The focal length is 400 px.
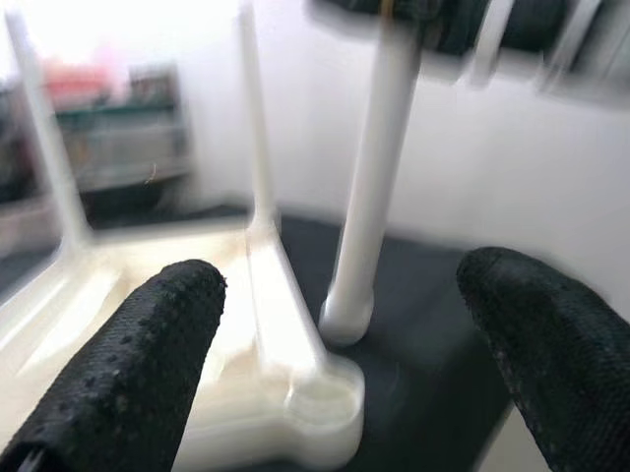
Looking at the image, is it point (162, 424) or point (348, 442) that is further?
point (348, 442)

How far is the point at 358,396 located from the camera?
296mm

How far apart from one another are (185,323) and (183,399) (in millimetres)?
14

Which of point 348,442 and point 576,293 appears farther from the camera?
point 348,442

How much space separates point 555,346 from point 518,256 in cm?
2.3

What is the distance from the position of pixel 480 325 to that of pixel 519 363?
0.01 metres

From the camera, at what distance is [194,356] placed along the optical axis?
3.14 inches

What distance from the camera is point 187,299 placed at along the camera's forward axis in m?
0.08

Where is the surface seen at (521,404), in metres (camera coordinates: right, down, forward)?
(0.040, 0.033, 0.078)

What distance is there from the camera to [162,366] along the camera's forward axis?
0.218 ft

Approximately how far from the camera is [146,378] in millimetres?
61

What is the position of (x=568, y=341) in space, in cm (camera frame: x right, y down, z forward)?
(4.1, 1.7, 6.5)

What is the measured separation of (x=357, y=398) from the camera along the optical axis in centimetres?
29.4

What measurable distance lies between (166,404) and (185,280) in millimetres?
25

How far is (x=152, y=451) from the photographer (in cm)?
6.3

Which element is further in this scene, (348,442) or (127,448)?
(348,442)

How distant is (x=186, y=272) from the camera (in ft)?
0.29

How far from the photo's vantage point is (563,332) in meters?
0.07

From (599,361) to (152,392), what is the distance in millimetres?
68

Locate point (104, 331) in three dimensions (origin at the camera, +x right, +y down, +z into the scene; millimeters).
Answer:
(-35, 16, 66)
